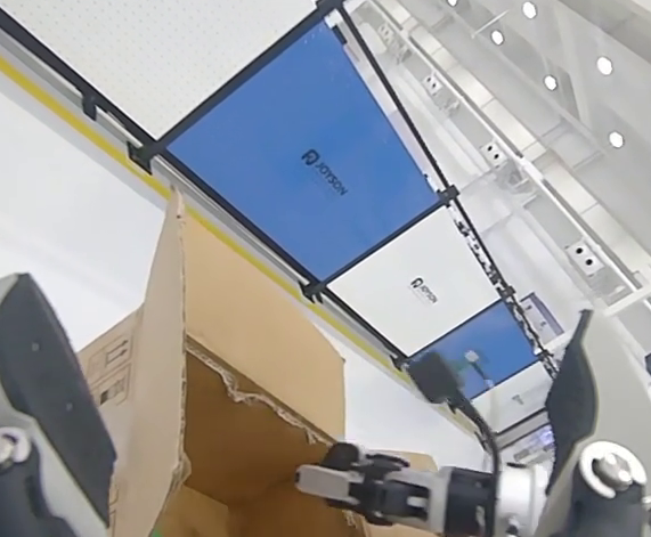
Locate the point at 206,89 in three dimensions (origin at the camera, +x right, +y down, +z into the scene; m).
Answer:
(-0.517, -0.786, 2.390)

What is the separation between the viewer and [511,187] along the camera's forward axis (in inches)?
268.63

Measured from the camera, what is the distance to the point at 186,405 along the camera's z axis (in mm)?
511

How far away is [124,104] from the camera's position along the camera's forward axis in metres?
2.31

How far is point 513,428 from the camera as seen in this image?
5.32 m

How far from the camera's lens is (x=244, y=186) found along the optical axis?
280.1 centimetres

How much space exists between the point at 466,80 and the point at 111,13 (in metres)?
6.08

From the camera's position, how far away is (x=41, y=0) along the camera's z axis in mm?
1952

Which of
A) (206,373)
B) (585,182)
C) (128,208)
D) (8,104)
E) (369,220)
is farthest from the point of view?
(585,182)

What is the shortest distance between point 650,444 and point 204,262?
463 mm

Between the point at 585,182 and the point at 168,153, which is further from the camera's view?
the point at 585,182

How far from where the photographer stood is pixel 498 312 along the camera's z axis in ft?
14.13

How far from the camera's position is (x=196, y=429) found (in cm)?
53.6

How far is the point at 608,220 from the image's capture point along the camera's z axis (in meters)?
6.81

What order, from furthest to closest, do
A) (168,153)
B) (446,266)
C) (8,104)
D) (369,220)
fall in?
(446,266), (369,220), (168,153), (8,104)

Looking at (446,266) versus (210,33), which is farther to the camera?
(446,266)

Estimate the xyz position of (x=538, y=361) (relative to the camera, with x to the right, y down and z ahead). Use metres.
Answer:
(1.963, 0.862, 5.019)

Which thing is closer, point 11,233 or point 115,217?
point 11,233

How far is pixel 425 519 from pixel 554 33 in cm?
784.1

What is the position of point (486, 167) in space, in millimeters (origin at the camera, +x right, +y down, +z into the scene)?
(2003, -1262, 6878)

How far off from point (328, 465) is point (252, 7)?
215.2cm

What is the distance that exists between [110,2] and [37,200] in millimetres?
868

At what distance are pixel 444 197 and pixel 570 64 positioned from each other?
4.72 metres
